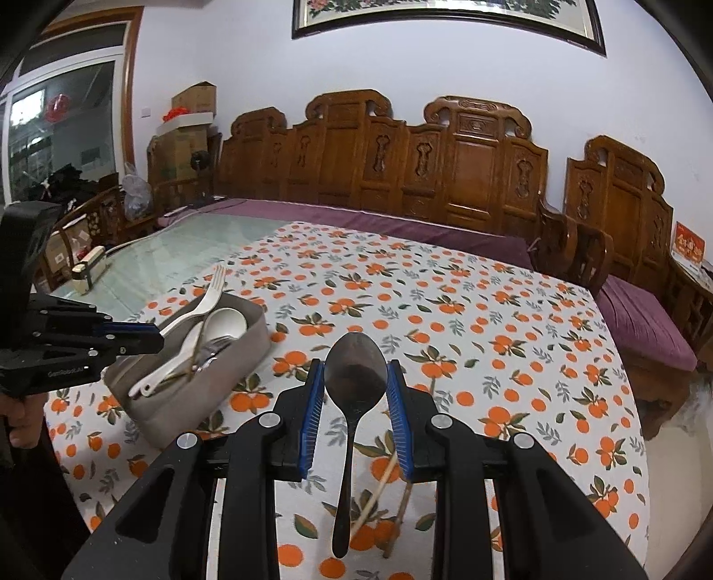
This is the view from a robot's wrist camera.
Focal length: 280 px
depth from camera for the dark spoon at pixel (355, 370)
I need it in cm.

10.9

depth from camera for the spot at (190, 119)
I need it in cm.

140.7

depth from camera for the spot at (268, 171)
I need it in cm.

156.4

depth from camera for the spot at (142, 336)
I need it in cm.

16.0

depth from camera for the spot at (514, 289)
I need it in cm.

48.3

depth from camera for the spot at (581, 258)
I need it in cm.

66.1

